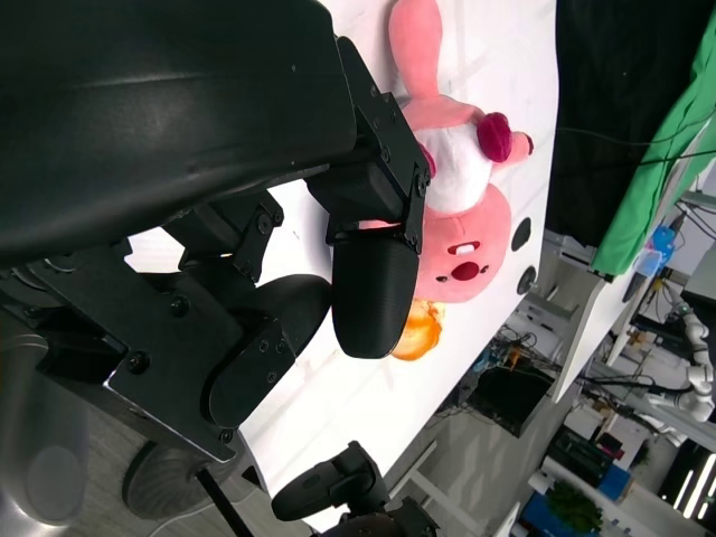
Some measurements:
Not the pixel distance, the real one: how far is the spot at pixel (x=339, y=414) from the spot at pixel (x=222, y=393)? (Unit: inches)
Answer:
17.8 inches
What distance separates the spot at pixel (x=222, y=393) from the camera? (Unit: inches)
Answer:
3.8 inches
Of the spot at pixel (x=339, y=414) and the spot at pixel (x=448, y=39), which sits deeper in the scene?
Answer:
The spot at pixel (x=339, y=414)
